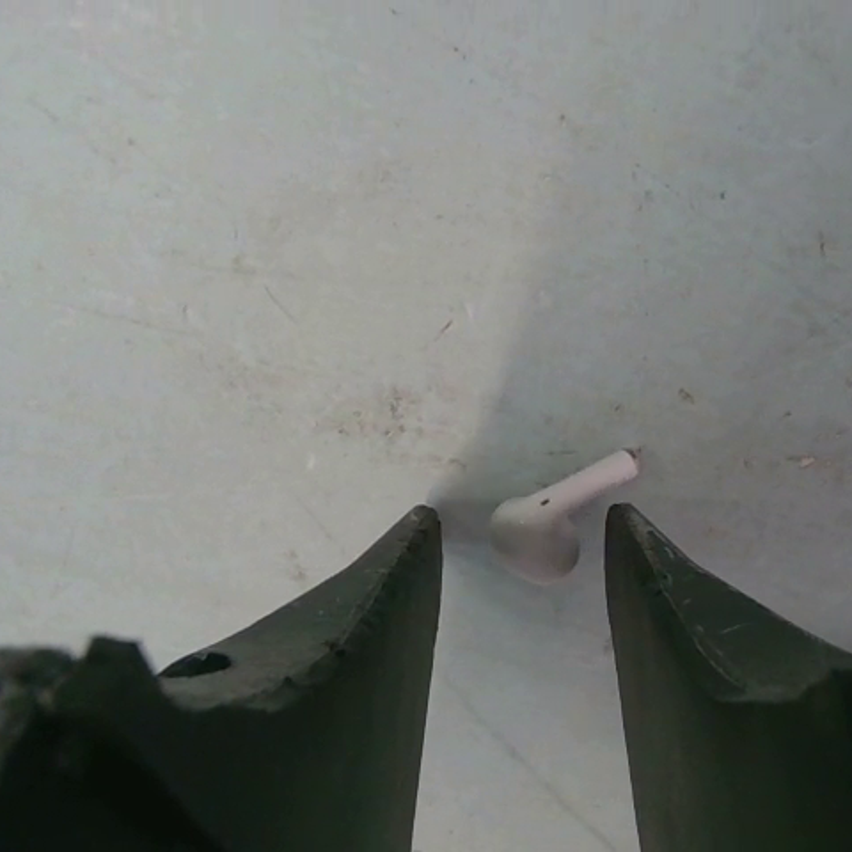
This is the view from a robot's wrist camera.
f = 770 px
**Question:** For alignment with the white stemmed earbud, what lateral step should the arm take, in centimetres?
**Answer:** 0.3 centimetres to the right

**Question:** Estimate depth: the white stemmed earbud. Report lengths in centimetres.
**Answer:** 15.5 centimetres

